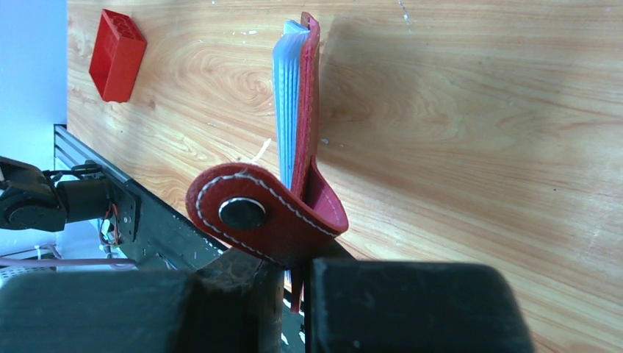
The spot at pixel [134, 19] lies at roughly 41.6cm from the camera.
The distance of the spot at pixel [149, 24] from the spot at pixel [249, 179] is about 42.6cm.
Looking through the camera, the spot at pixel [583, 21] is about 14.6cm away.
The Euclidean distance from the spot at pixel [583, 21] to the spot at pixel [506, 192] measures 8.7cm.
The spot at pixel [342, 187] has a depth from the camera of 23.5cm.
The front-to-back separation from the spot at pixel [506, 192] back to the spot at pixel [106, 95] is 24.7cm.
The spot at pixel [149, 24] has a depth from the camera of 39.2cm.
